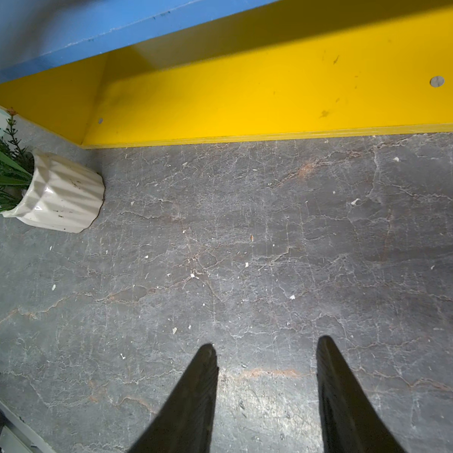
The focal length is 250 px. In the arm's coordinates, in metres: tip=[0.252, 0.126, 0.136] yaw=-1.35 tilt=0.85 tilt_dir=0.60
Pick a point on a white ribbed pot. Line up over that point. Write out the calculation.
White ribbed pot: pixel (61, 202)
Going straight down, the gripper lands at: (322, 333)
Gap right in the picture ≈ -0.299 m
Gap up in the picture ≈ 0.130 m
Picture right, in the arm's axes = (cos(yaw), sin(yaw)) = (cos(-1.35), sin(-1.35)) = (0.219, -0.976)
Picture up, in the arm's axes = (-sin(yaw), cos(yaw)) = (0.976, 0.219)
Move = gap right · picture right + gap up · picture up = -0.299 · (0.219, -0.976) + 0.130 · (0.976, 0.219) = (0.061, 0.320) m
Goal = tip + move = (0.252, 0.126) + (0.061, 0.320) = (0.313, 0.446) m
Length of the move = √(0.061² + 0.320²) = 0.326 m
Lined up already (within 0.02 m)? 0.326 ≥ 0.02, so no
